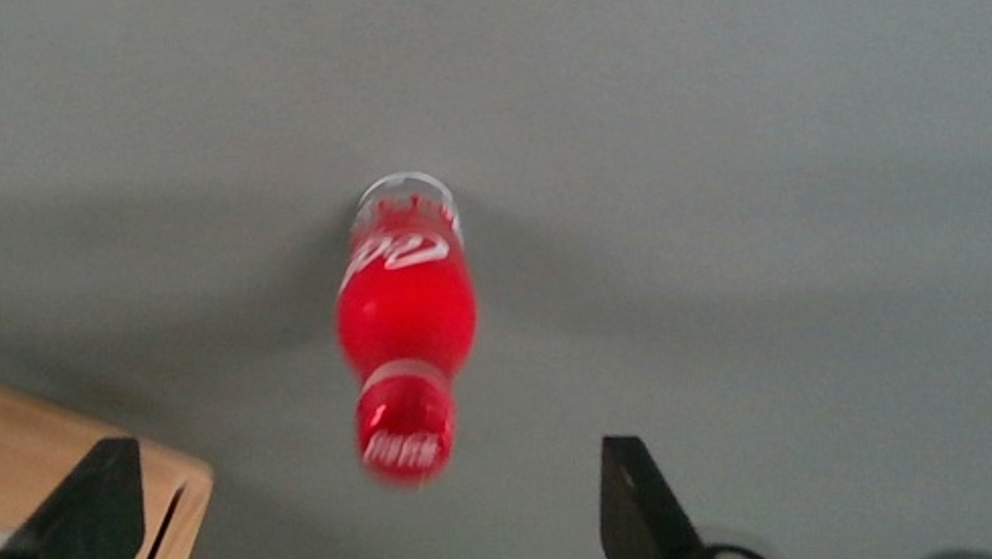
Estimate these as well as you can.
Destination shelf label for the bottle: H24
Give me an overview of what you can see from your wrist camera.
A red bottle with white lettering is on a plain grey surface, seen from above. The corner of a light wooden object with a dark slot shows at the lower left. Two dark gripper fingers come in from the bottom edge, and part of a black curved object is visible at the lower right.
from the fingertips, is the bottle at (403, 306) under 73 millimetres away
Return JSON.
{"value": false}
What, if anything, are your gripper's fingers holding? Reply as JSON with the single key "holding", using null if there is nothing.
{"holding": null}
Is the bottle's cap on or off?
On
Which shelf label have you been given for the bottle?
The bottle's shelf label is H24.
